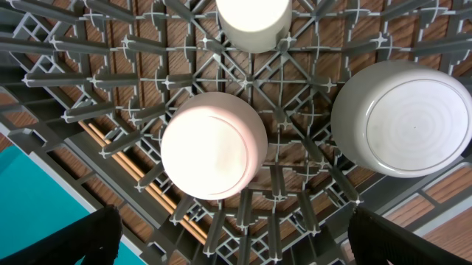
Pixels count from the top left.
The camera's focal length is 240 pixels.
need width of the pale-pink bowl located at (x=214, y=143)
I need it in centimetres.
10.0 cm

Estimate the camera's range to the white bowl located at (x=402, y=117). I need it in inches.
8.1 in

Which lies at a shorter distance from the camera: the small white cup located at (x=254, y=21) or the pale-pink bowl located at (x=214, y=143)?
the small white cup

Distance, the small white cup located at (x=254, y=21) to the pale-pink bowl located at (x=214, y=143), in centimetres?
11.2 cm

